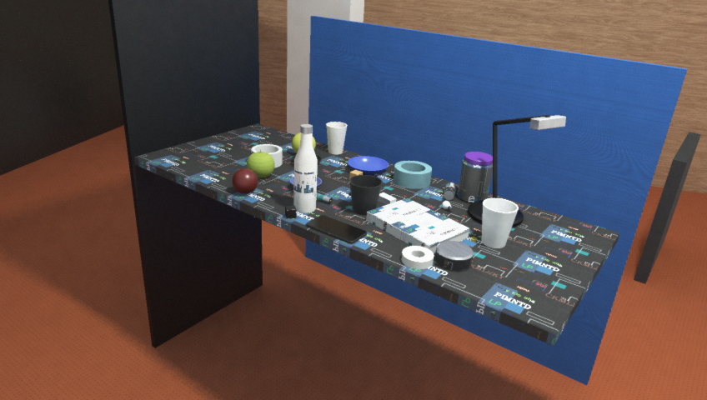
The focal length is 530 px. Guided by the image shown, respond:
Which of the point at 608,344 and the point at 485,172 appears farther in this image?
the point at 608,344

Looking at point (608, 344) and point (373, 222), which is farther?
point (608, 344)

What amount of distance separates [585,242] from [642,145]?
1.584 ft

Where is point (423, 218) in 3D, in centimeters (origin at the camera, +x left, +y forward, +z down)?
(-17.9, 136.2, 4.8)

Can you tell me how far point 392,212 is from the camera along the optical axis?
4.552 feet

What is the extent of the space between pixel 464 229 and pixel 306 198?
0.415 metres

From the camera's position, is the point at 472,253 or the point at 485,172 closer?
the point at 472,253

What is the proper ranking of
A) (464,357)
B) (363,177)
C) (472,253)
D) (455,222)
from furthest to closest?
(464,357) → (363,177) → (455,222) → (472,253)

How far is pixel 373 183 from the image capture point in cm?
144.9

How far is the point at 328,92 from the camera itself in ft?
7.502

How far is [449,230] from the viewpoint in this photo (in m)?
1.311

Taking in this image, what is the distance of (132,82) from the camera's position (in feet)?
5.351

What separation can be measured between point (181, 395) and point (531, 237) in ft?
4.202

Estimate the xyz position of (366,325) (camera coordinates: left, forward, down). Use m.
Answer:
(-0.054, 2.227, 0.527)

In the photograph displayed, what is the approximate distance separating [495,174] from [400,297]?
1110 mm

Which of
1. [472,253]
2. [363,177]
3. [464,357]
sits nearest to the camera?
[472,253]

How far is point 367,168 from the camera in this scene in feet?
5.657

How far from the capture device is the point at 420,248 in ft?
4.049

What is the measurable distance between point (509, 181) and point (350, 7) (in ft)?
4.440

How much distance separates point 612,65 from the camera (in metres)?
1.601

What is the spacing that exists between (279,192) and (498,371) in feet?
3.717

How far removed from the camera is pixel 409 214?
1380 millimetres

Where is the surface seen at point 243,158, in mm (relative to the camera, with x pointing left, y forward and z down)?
(362, 1753, -136)
